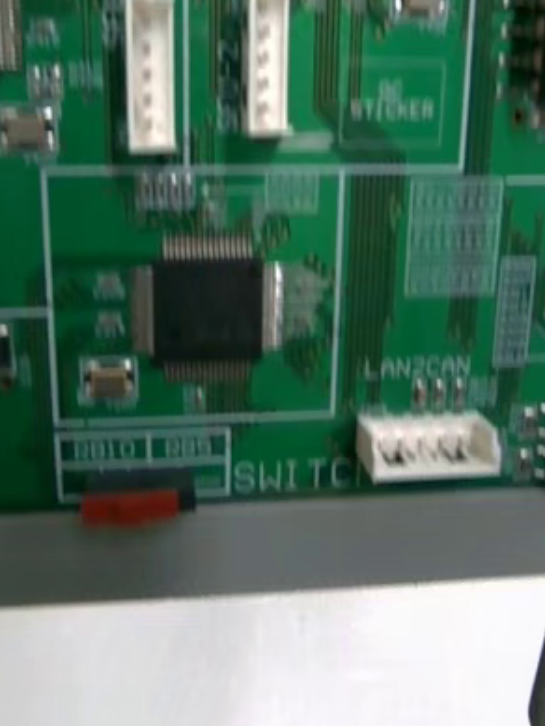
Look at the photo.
Where along the depth axis is the spot at <379, 377>, counting from the camera? Write numbers in words.
seven centimetres
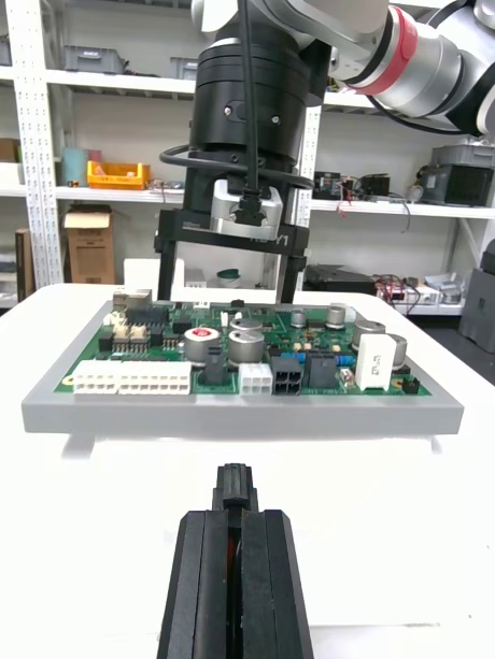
Where along the depth axis is the board at <251, 368>, counting from the camera? Write numbers in words.
twenty-one centimetres
